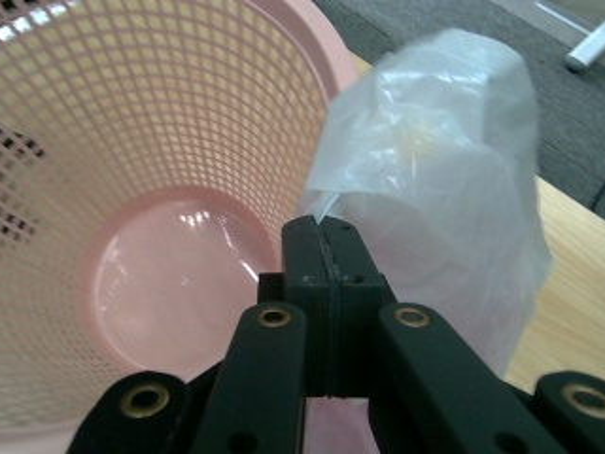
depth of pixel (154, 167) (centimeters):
32.5
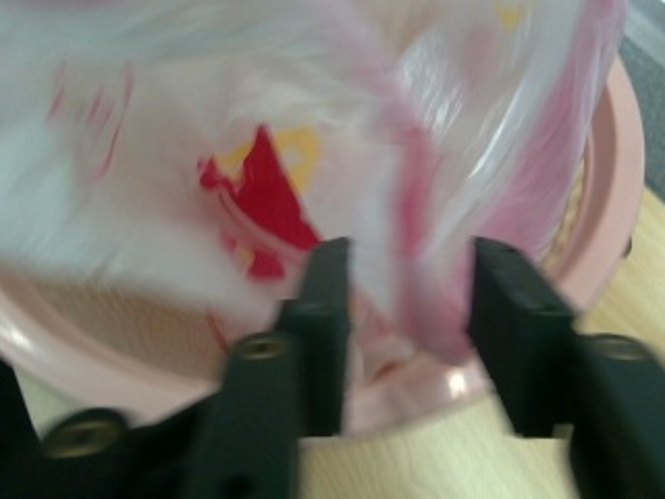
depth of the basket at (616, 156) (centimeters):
16.2
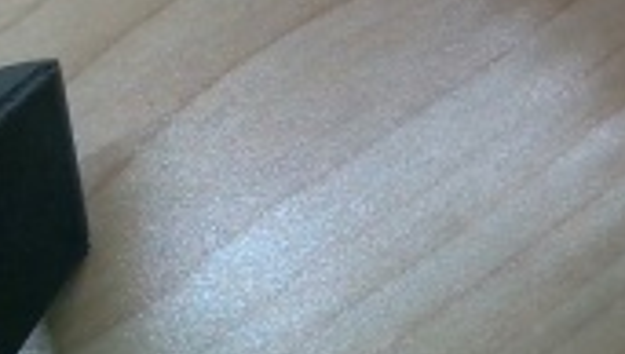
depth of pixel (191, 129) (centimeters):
11.0
